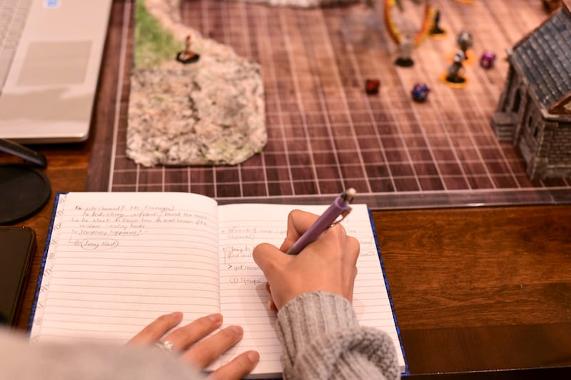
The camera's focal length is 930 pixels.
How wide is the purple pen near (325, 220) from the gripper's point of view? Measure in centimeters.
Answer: 1.1
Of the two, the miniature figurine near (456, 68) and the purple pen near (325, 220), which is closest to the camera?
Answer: purple pen
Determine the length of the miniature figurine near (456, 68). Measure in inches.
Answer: 1.5
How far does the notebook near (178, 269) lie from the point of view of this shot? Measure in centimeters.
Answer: 78.3
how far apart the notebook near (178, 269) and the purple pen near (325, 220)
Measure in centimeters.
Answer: 13.6
